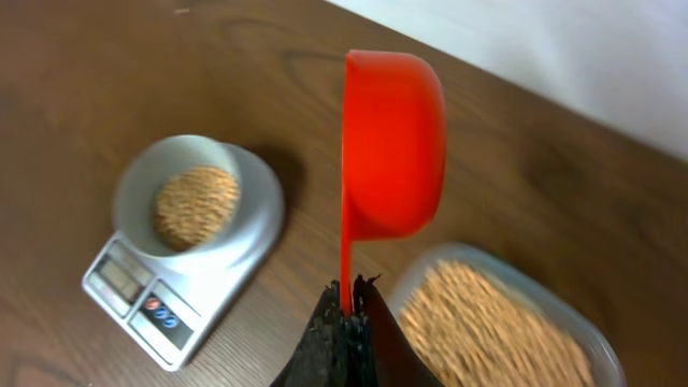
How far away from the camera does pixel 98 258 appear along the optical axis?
1.235ft

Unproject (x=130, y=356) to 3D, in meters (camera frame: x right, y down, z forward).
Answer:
(-0.218, 0.171, 0.359)

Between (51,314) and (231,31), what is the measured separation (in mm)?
409

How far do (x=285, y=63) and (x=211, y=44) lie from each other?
0.384ft

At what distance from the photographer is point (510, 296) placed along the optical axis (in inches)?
11.21

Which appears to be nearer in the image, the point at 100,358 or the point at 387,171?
the point at 387,171

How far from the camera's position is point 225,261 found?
34.0 centimetres

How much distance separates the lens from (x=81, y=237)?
1.339 ft

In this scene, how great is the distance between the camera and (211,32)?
0.487 m

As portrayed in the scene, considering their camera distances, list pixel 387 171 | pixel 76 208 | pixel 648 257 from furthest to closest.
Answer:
pixel 76 208 → pixel 648 257 → pixel 387 171

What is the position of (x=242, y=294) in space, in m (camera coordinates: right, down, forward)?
(-0.102, 0.107, 0.363)

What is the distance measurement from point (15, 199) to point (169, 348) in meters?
0.299

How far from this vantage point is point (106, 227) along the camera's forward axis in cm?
40.8

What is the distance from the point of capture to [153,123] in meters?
0.446

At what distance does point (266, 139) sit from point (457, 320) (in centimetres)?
28.4

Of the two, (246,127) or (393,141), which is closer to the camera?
(393,141)

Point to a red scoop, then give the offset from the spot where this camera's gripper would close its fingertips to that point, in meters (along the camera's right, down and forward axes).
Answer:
(392, 145), offset (0.014, -0.047, -0.002)

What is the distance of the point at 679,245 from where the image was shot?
0.326 m
